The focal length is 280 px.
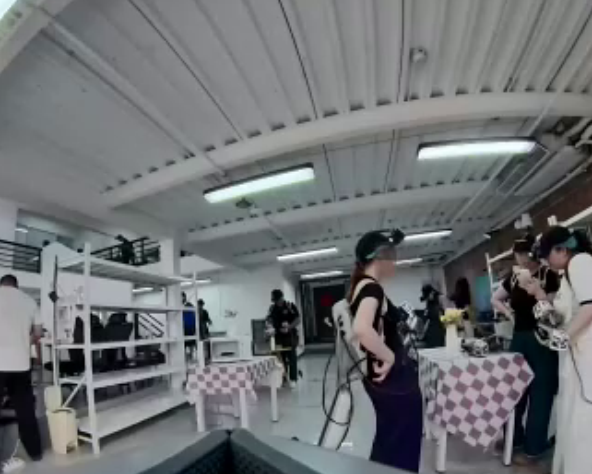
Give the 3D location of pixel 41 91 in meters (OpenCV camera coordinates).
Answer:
(-1.775, -1.222, 1.529)

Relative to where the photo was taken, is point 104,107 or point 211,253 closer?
point 104,107

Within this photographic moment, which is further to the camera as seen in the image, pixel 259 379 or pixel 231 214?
pixel 231 214

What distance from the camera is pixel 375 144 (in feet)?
10.347

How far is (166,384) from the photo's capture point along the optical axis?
3.616 meters

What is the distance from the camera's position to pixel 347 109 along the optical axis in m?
2.530

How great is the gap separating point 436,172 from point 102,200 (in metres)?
4.346

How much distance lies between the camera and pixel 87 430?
64.77 inches

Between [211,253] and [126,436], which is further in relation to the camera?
[211,253]

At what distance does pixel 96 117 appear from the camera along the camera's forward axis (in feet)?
6.487

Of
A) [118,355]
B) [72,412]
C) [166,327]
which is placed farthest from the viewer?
[166,327]

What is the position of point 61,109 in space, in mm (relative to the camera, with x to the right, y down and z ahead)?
(-1784, -1148, 1764)

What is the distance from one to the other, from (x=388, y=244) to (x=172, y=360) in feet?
12.143

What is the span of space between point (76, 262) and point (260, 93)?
227.3cm

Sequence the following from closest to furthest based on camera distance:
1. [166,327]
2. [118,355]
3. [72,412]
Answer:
[72,412], [118,355], [166,327]

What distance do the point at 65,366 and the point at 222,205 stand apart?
130.43 inches

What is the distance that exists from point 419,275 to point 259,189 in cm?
465.6

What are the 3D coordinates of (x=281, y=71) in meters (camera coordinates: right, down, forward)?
(-0.070, -1.241, 2.050)

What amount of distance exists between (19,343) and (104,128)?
6.500 ft

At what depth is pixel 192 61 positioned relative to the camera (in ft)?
5.908

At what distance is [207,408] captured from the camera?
3.093 metres

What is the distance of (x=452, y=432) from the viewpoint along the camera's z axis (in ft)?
4.868

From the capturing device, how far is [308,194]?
418.7 centimetres
